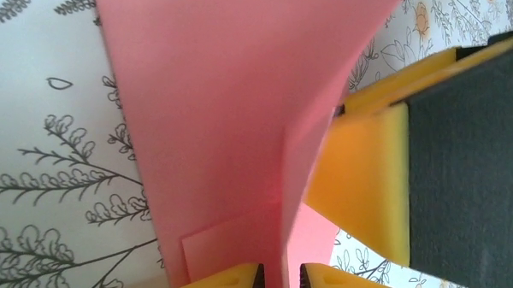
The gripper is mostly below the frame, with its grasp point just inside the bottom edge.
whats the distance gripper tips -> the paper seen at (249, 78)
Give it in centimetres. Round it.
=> roughly 6 centimetres
